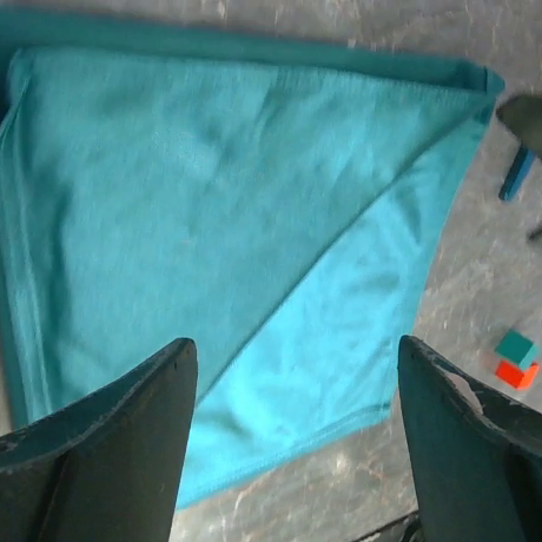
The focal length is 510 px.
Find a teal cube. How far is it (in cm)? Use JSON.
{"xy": [516, 348], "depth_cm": 45.6}
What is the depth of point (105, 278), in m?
0.194
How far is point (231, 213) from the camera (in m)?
0.218
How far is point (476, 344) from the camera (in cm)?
43.3
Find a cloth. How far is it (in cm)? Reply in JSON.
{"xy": [225, 191], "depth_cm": 21.1}
